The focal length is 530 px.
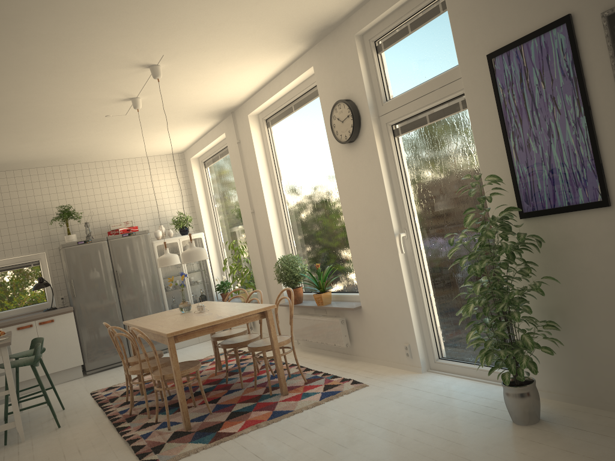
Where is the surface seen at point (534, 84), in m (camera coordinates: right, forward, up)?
(1.25, 2.93, 0.78)

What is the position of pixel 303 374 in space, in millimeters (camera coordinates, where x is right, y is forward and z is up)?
(-36, 4885, -1355)

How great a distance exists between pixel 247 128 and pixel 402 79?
266cm

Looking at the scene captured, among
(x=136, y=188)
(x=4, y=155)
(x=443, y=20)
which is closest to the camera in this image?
(x=443, y=20)

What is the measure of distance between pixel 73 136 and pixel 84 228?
186cm

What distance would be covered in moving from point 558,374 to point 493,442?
2.17ft

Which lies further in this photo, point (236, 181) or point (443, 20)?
point (236, 181)

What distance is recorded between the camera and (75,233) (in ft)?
24.7

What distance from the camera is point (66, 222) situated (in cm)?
719

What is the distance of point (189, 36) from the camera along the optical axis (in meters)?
4.00

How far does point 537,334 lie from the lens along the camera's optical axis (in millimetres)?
2943

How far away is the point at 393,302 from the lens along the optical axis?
14.4ft

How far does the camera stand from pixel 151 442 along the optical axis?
3.81 m

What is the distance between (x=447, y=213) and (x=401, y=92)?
3.26 feet

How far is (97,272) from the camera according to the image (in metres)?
7.14

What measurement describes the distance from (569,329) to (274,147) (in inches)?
154

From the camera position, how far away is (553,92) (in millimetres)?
2847

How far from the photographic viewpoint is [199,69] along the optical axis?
15.7ft

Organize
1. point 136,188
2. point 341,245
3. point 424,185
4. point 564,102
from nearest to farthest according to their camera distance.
point 564,102, point 424,185, point 341,245, point 136,188

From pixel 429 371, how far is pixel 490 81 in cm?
227

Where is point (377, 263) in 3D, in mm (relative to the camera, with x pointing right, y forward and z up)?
(590, 4494, -309)

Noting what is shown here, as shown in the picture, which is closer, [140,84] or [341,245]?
[140,84]

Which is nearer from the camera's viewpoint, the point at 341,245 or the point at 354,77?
the point at 354,77
